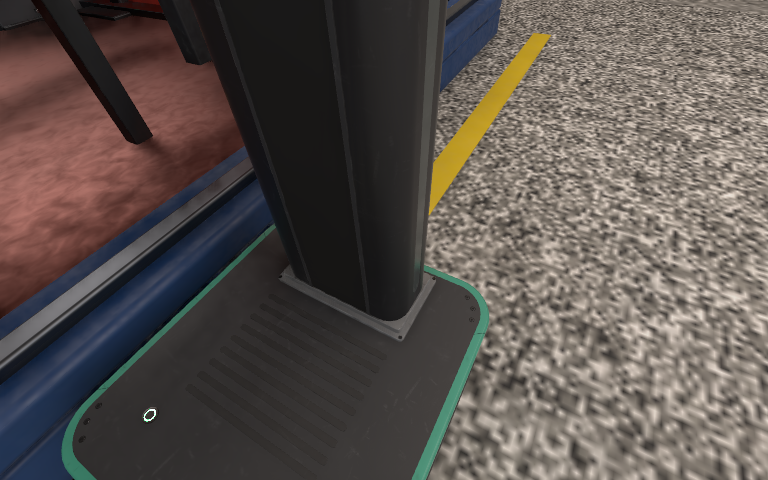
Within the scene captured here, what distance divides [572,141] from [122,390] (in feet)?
4.851

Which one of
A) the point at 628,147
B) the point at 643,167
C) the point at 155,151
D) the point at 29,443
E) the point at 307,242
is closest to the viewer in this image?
the point at 307,242

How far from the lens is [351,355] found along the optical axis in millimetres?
531

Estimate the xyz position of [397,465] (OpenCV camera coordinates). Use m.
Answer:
(0.017, 0.281, 0.437)

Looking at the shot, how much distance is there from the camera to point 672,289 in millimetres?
867

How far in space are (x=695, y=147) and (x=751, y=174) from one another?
0.597 feet

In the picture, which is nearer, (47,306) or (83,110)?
(47,306)

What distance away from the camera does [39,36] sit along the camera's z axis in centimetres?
196.0

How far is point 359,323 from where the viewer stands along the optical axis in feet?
1.864

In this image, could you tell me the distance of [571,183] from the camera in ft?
3.796

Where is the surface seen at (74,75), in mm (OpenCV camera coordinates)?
(-1351, -718, 1530)

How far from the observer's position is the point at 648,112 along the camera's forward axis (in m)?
1.423

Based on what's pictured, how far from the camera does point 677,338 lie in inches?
30.82

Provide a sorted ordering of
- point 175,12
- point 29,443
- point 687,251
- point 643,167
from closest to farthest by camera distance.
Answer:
point 29,443 → point 687,251 → point 643,167 → point 175,12

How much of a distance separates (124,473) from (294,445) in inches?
8.36

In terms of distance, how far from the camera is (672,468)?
62.4 cm

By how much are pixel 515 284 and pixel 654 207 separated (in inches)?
21.55

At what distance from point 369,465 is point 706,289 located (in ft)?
3.048

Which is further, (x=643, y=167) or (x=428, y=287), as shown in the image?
(x=643, y=167)

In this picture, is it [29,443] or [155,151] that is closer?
[29,443]

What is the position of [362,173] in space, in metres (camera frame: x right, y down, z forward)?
(-0.021, -0.065, 0.341)

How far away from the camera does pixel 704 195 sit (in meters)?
1.082

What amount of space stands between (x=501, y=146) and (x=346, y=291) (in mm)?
1024
